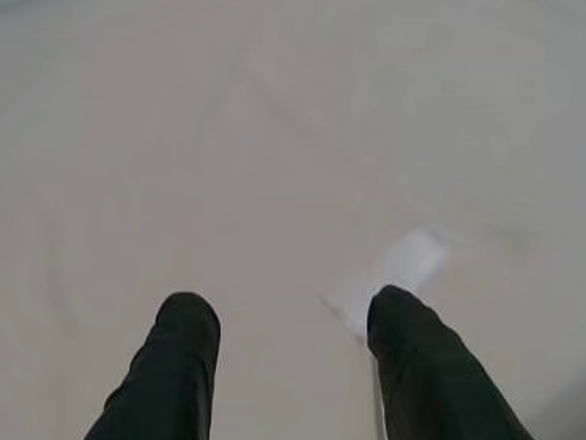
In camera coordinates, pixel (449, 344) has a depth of 0.09 metres.
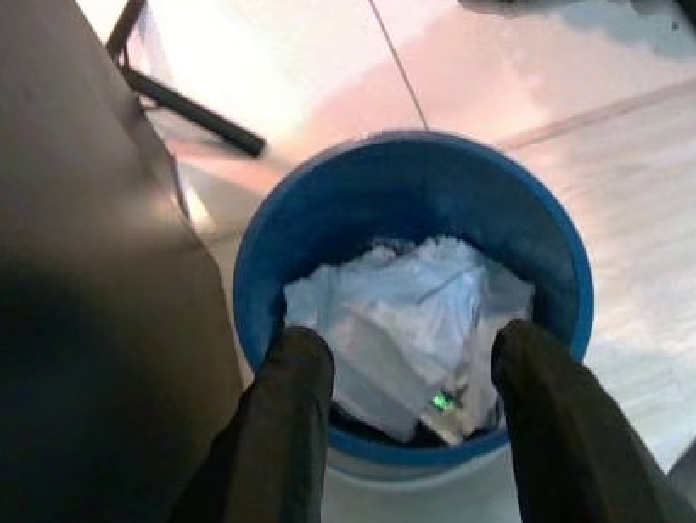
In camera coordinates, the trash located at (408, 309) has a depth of 0.67 metres.
